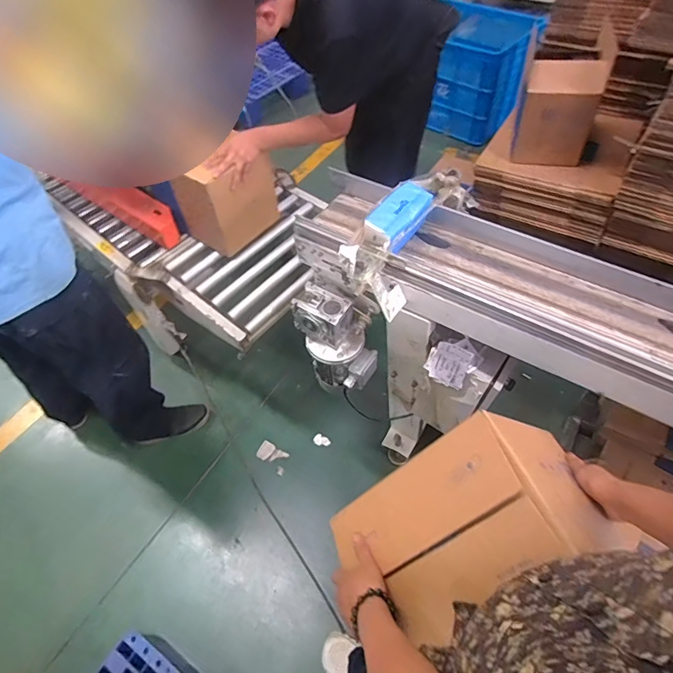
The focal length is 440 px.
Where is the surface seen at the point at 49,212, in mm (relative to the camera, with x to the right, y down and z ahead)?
(-670, -290, 1036)

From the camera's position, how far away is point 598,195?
154.7 centimetres

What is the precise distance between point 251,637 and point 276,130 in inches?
55.12

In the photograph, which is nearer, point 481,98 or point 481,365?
point 481,365

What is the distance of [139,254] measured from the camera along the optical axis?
143.7 centimetres

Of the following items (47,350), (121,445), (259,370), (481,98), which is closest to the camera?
(47,350)

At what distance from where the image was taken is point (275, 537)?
4.468 ft

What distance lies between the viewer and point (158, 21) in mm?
1365

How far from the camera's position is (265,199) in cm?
140.6

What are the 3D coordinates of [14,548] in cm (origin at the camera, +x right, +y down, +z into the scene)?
(-110.5, 72.7, 152.2)

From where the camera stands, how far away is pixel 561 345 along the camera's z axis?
2.461 ft

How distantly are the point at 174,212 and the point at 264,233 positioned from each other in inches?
11.76

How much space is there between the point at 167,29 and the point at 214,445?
4.501ft

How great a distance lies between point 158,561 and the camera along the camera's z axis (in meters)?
1.369

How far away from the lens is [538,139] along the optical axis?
1584mm

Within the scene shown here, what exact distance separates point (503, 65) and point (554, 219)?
113.4 cm

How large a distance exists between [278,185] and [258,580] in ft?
4.302

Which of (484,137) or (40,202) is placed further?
(484,137)

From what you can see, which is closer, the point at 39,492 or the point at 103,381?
the point at 103,381

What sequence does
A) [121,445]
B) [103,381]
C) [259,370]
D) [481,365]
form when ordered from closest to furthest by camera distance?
[481,365]
[103,381]
[121,445]
[259,370]

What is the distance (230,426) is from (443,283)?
106.0 centimetres

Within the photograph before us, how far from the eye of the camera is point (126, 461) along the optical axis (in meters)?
1.537

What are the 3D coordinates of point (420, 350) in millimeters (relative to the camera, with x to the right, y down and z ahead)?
(194, 33, 1024)
